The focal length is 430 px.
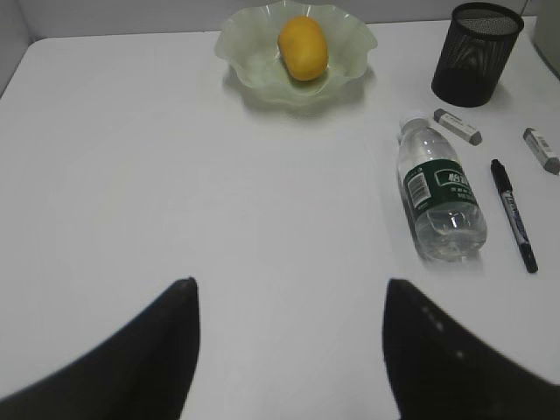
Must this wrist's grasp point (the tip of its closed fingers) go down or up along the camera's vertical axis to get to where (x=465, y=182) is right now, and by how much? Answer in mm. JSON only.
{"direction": "up", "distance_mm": 43}

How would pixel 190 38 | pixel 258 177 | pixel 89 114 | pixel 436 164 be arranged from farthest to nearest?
pixel 190 38 > pixel 89 114 > pixel 258 177 > pixel 436 164

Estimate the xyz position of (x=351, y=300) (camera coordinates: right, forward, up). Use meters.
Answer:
(0.062, 0.378, -0.093)

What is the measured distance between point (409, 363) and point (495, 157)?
0.463 metres

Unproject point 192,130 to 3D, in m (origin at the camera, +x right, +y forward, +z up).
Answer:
(-0.106, 0.524, 0.078)

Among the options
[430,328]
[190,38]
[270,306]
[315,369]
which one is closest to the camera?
[430,328]

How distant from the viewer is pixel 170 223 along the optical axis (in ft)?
1.415

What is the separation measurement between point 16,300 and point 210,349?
178 mm

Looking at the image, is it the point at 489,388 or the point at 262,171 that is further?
the point at 262,171

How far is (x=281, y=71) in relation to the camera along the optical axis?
0.607 metres

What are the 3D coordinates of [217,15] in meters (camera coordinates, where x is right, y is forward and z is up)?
(-0.096, 0.663, 0.275)

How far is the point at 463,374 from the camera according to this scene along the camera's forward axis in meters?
0.073

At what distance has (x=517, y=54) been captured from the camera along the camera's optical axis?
2.102ft

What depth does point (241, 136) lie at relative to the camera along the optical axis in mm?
519

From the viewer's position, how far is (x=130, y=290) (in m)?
0.383

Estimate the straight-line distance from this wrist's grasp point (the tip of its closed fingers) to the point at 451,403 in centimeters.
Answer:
5.3

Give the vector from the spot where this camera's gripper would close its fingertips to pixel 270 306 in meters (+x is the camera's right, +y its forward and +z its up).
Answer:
(-0.010, 0.253, -0.065)

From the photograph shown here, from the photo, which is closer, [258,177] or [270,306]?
[270,306]

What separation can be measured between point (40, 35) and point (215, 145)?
373mm

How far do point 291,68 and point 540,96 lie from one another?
0.330 meters

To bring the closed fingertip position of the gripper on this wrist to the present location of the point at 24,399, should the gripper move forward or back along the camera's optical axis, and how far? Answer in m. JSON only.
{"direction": "back", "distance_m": 0.055}

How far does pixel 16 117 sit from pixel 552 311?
61.7 cm

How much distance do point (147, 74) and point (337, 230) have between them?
360mm

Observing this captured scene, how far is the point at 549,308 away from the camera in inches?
14.79

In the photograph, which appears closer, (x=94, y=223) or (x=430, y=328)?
(x=430, y=328)

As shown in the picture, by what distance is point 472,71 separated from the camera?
52.3cm

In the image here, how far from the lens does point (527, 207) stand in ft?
1.472
